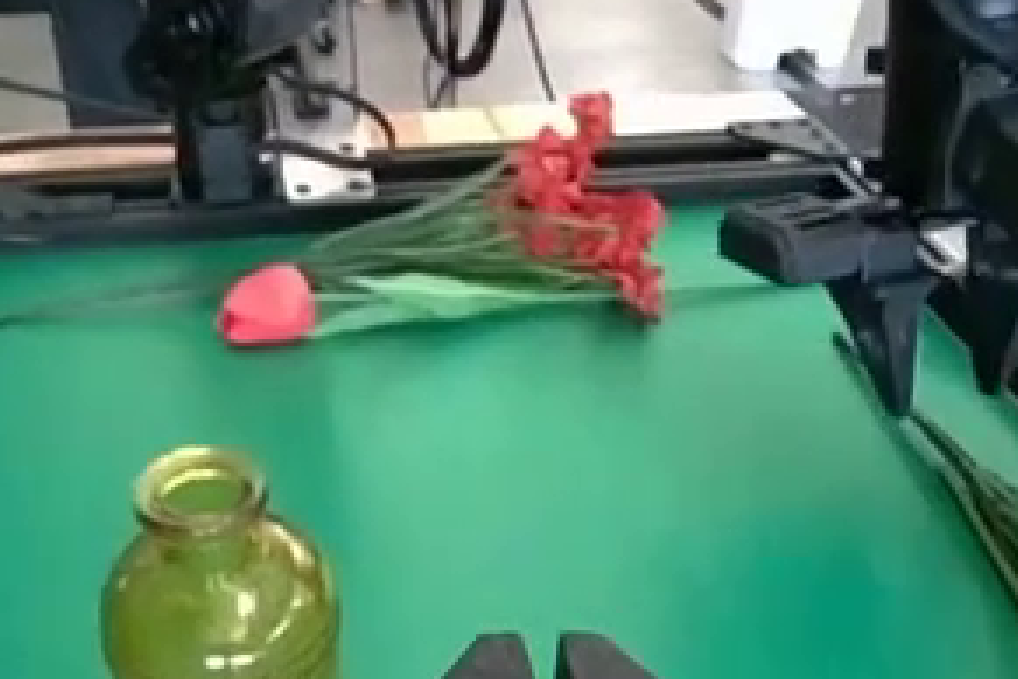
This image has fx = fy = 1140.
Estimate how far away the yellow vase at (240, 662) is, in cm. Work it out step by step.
Physical size: about 5.9 cm
Endpoints: (114, 672), (337, 655)
Size in the image = sqrt((337 - 114)^2 + (672 - 655)^2) = 224 px
Distance = focal length * physical size / size in the image = 1140 * 5.9 / 224 = 30.0 cm
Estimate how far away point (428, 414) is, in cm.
52.9
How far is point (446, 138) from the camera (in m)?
0.759
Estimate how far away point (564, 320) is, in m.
0.593
